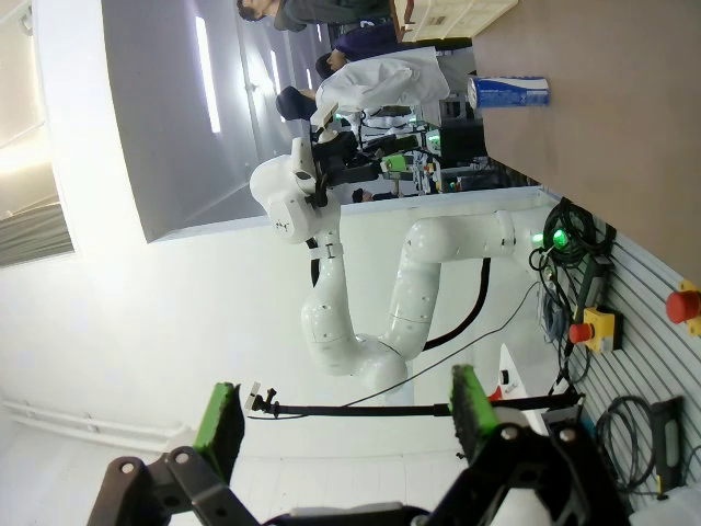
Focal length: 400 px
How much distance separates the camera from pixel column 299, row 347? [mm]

Approximately 2186 mm.

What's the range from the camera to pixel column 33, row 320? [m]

About 2.250 m from the camera.

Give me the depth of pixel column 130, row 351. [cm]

About 224.8 cm from the camera.

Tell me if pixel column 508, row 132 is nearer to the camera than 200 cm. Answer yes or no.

Yes

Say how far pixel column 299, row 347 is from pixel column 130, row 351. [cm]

It comes to 114.1 cm.

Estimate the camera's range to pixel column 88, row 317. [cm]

Its depth is about 218.2 cm.

